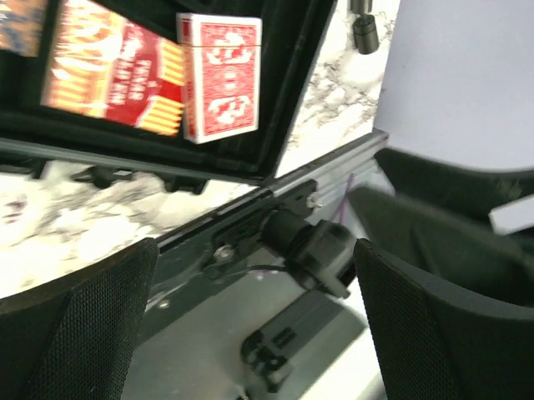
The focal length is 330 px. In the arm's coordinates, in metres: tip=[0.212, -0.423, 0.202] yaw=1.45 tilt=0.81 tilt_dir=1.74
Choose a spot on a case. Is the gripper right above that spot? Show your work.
Case: at (36, 132)
Spot straight below the gripper: (127, 150)
Error right in the image ~ -0.045 m
Error up in the image ~ 0.027 m
Image right, in the arm's axes = (cos(yaw), sin(yaw)) = (cos(1.45), sin(1.45)) = (0.121, 0.993)
Image up, in the arm's axes = (-sin(yaw), cos(yaw)) = (-0.993, 0.121)
Move = error right * image right + error up * image up = -0.045 * (0.121, 0.993) + 0.027 * (-0.993, 0.121) = (-0.032, -0.041) m
Goal = tip + move = (0.212, -0.423) + (-0.032, -0.041) = (0.180, -0.464) m
Length of the move = sqrt((-0.032)**2 + (-0.041)**2) = 0.052 m
Lined up (within 0.02 m)? 0.052 >= 0.02, so no
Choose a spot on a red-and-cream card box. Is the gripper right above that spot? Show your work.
Red-and-cream card box: at (221, 46)
Spot straight below the gripper: (127, 150)
Error right in the image ~ 0.090 m
Error up in the image ~ 0.050 m
Image right, in the arm's axes = (cos(yaw), sin(yaw)) = (cos(1.45), sin(1.45)) = (0.121, 0.993)
Image up, in the arm's axes = (-sin(yaw), cos(yaw)) = (-0.993, 0.121)
Move = error right * image right + error up * image up = 0.090 * (0.121, 0.993) + 0.050 * (-0.993, 0.121) = (-0.039, 0.095) m
Goal = tip + move = (0.212, -0.423) + (-0.039, 0.095) = (0.173, -0.328) m
Length of the move = sqrt((-0.039)**2 + 0.095**2) = 0.103 m
Lined up (within 0.02 m)? 0.103 >= 0.02, so no
